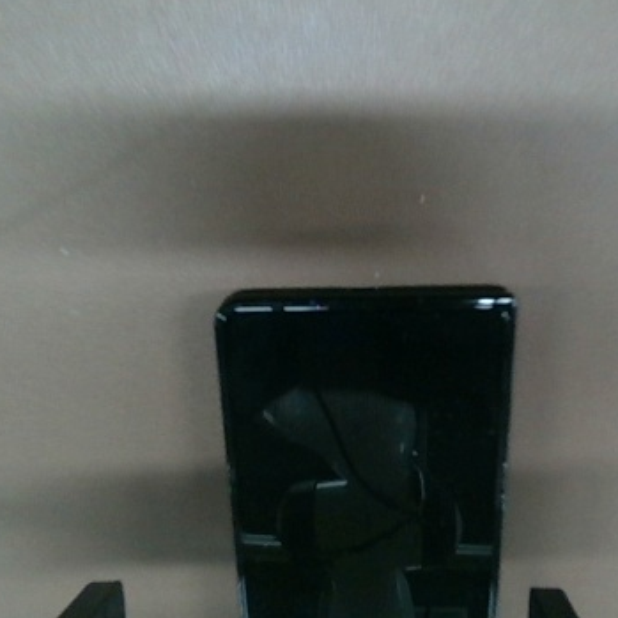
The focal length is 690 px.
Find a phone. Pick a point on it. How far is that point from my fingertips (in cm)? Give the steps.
Where the fingertips would meet: at (333, 602), depth ~ 16.4 cm
Phone: at (367, 395), depth ~ 16.3 cm
Forward = object depth - fingertip depth = 16.3 - 16.4 = -0.1 cm
Right of the fingertips ~ 0.8 cm
Down from the fingertips ~ -5.0 cm
Total distance = sqrt(forward**2 + right**2 + down**2) = sqrt((-0.1)**2 + 0.8**2 + (-5.0)**2) = 5.1 cm
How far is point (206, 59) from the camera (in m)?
0.14
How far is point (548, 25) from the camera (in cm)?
14.6
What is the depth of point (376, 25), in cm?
14.4
